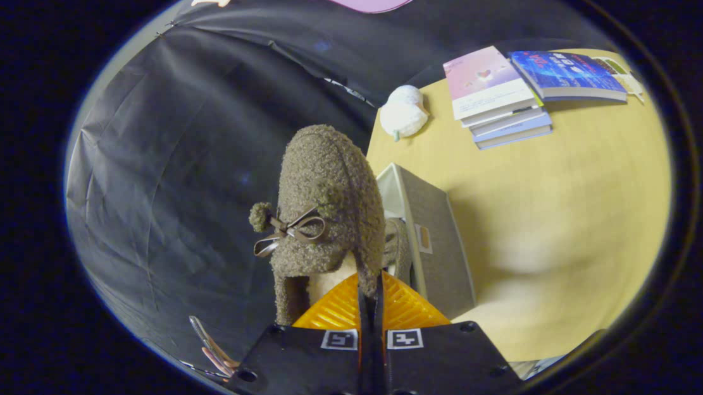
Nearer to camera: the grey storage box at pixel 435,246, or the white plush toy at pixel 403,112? The grey storage box.
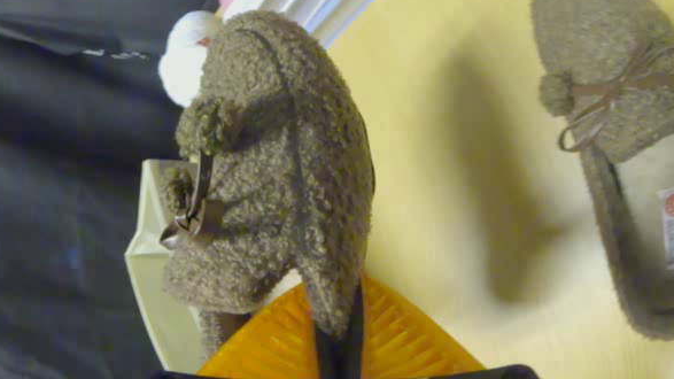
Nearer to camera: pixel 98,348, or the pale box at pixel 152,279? The pale box at pixel 152,279.
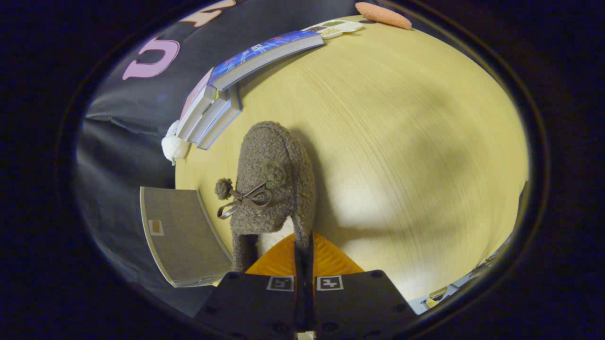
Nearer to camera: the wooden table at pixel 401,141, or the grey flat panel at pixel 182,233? The wooden table.
